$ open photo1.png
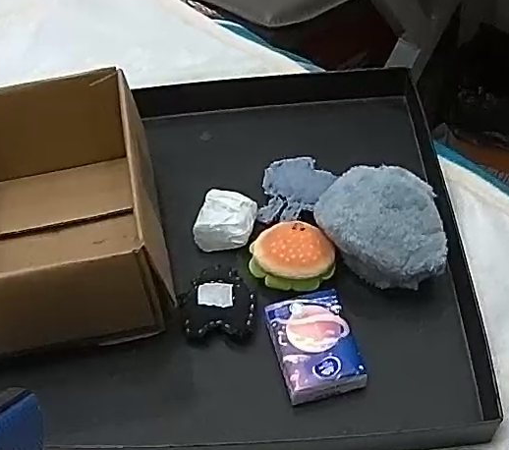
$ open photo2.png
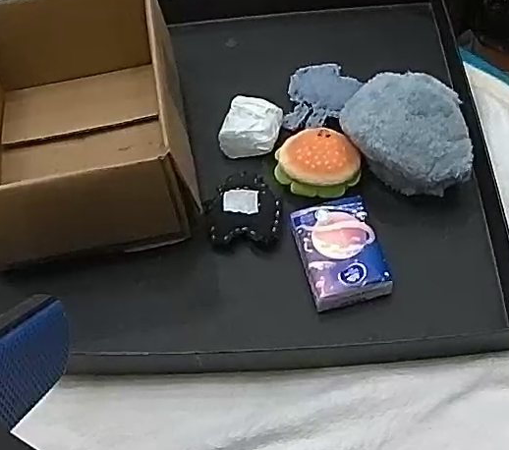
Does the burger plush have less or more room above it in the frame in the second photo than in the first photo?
less
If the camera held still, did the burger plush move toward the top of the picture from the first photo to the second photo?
yes
